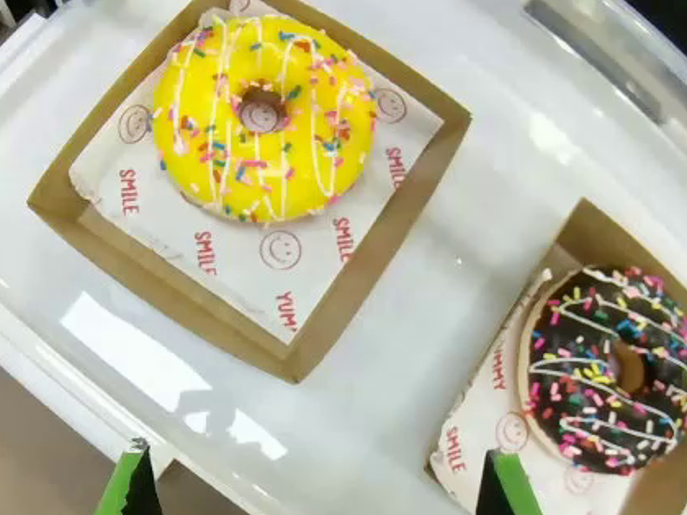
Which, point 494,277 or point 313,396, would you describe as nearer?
point 313,396

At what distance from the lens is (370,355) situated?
0.25m

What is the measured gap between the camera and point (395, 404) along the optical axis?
246mm

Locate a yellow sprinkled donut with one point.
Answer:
(262, 116)

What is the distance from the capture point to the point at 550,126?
29.9 cm

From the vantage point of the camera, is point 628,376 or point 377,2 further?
point 377,2

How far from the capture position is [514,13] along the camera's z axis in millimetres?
308

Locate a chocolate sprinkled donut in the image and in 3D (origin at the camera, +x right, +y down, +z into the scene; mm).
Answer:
(612,368), at (116, 45, 234)

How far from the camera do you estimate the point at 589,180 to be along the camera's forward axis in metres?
0.30

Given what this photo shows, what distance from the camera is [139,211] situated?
9.27 inches

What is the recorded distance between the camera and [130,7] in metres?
0.25

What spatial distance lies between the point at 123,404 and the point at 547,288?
0.609ft

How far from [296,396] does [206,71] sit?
0.456 feet

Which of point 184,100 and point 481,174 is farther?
point 481,174

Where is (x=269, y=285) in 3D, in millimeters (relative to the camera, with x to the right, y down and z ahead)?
(-31, 11, 245)

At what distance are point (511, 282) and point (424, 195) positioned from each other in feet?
0.20

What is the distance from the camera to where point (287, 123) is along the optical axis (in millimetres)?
237

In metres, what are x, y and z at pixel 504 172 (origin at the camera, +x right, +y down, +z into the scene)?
(0.080, -0.043, 0.284)

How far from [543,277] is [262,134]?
13.1 centimetres
